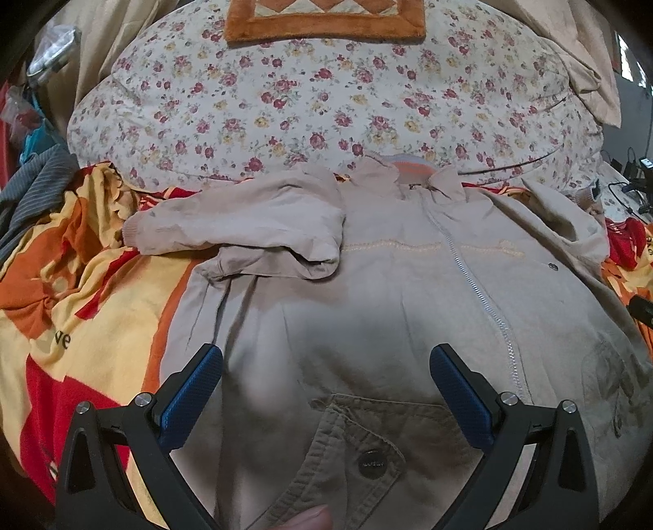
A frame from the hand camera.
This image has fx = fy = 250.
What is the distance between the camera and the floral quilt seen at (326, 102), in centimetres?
36.2 cm.
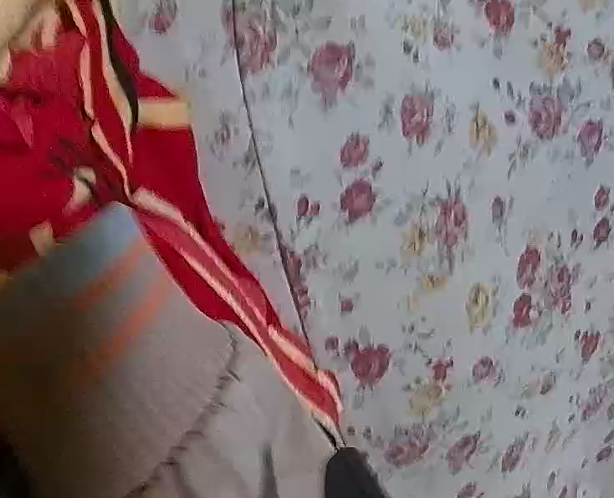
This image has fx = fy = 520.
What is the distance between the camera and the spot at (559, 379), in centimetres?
36.8 cm.
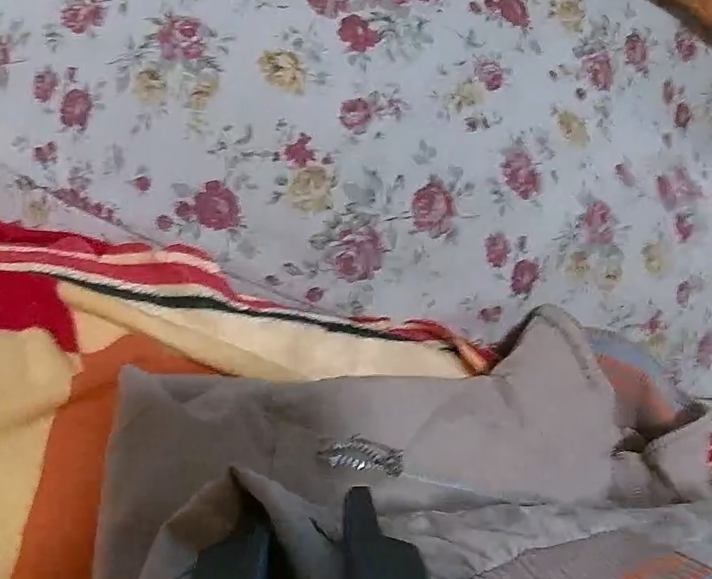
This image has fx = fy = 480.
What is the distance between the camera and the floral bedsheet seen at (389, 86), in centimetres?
24.1 cm.
